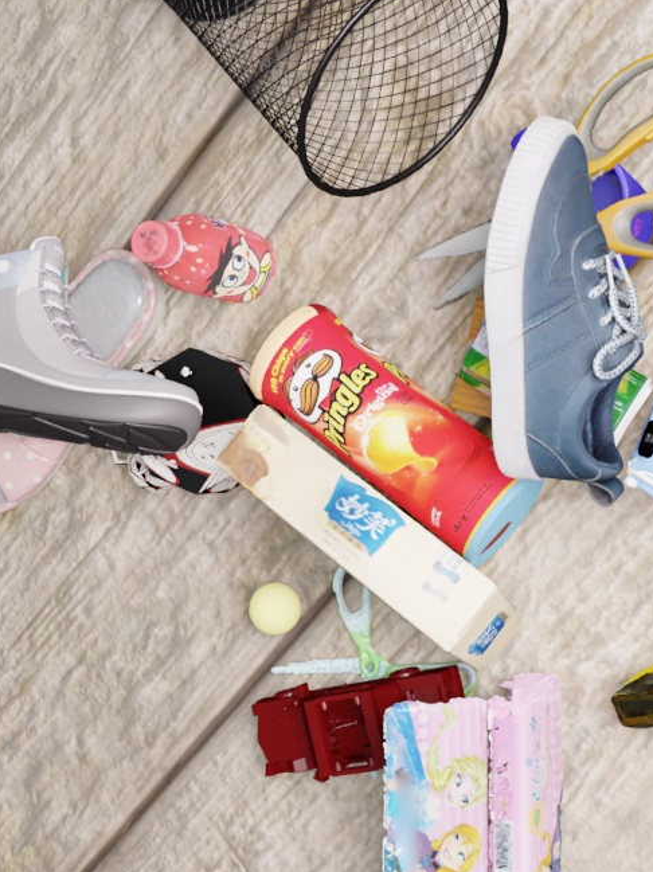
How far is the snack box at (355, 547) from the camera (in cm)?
85.7
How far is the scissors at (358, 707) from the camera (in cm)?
93.9
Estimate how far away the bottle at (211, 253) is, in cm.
93.0
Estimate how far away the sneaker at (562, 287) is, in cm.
74.8
